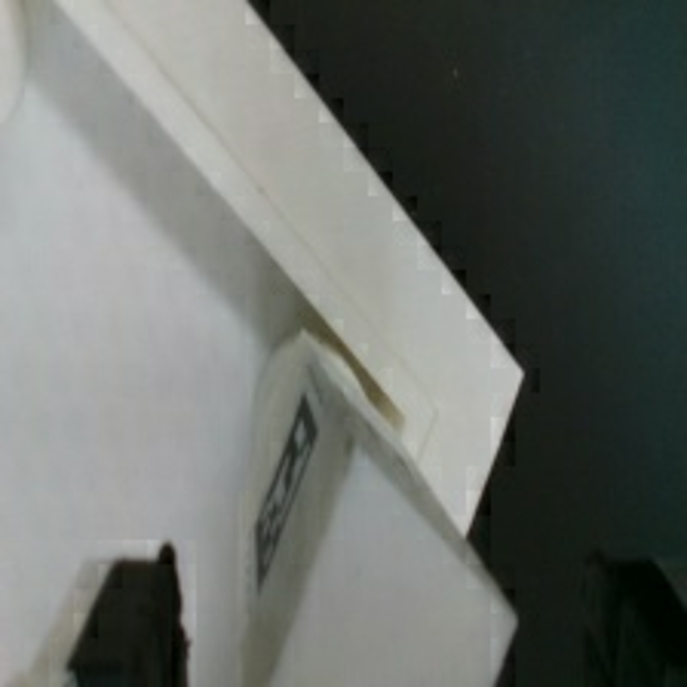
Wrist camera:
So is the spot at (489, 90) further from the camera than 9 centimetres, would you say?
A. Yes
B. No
A. Yes
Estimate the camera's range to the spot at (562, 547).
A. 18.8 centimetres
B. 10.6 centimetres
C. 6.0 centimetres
A. 18.8 centimetres
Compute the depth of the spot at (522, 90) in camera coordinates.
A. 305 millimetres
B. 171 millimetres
B. 171 millimetres
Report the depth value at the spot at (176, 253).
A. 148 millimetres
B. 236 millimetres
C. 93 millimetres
A. 148 millimetres
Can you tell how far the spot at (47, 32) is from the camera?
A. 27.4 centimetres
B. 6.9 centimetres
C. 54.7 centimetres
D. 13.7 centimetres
D. 13.7 centimetres
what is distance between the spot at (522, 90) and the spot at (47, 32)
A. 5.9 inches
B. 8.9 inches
A. 5.9 inches
